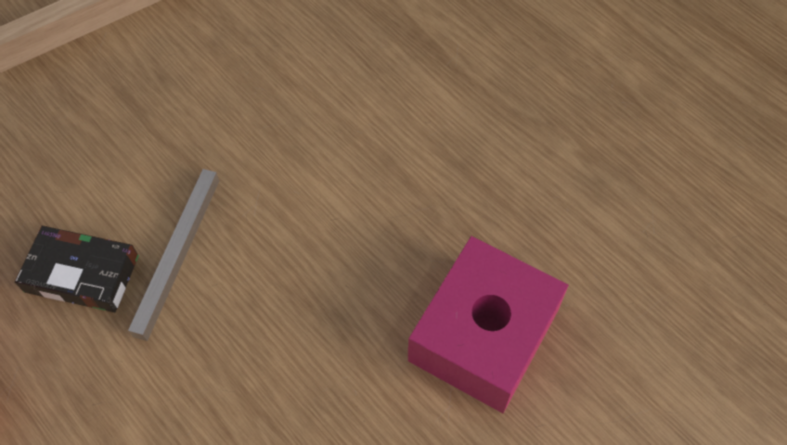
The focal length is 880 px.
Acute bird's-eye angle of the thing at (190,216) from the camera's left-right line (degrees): 74
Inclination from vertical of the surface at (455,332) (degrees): 90
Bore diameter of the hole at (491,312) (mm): 22
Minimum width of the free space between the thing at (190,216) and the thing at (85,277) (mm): 16
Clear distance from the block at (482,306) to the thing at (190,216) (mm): 152
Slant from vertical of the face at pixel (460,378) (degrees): 0
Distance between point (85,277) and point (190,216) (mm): 72
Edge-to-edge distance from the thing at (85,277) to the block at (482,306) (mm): 178
